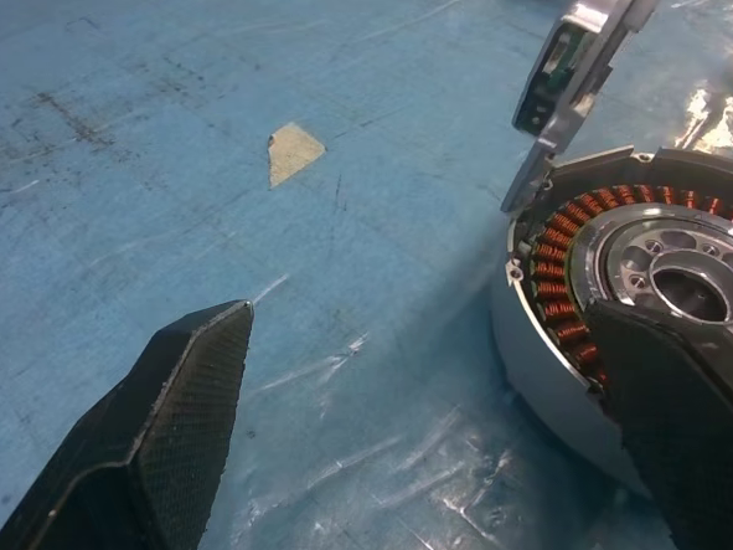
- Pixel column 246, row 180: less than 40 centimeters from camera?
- yep
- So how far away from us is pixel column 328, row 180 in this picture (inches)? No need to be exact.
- 7 inches
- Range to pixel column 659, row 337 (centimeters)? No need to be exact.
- 8 centimeters
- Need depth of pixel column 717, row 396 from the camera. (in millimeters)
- 65 millimeters
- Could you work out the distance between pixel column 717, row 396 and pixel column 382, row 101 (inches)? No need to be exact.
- 7 inches
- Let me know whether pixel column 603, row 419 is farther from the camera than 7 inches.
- nope
